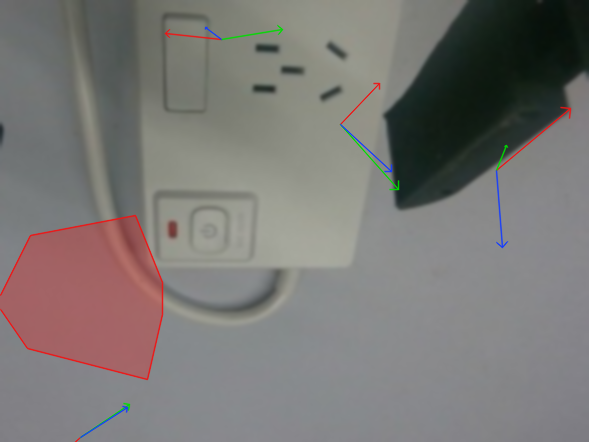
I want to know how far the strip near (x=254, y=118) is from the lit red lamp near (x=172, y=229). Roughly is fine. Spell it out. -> Five centimetres.
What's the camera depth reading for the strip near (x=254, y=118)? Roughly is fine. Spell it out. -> Fourteen centimetres.
